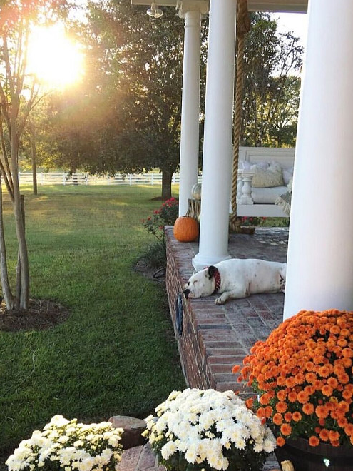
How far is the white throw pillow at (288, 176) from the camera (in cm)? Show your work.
Opposite edges: (288, 168), (288, 188)
Real span ≈ 28.1 cm
Apparent span = 188 − 168 = 20 px
Focal length ≈ 520 px
Distance = focal length × real span ÷ apparent span = 520 × 28.1 ÷ 20 = 730.6 cm
